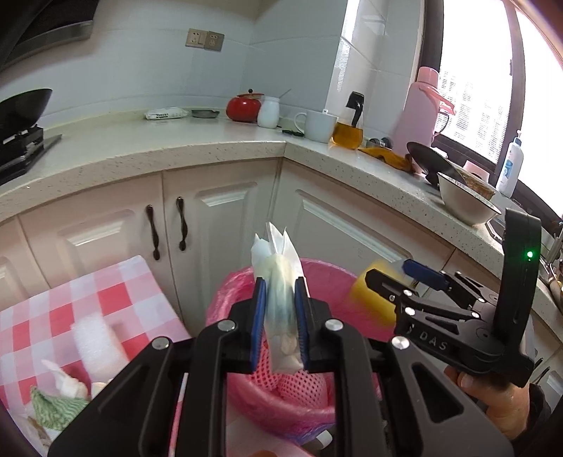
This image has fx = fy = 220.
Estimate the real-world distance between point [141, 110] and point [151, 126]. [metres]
around 0.29m
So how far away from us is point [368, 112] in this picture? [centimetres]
around 82cm
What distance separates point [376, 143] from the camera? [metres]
around 0.72m
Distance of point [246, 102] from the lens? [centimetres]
around 68cm
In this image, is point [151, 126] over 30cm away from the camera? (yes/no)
yes
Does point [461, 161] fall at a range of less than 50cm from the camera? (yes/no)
no
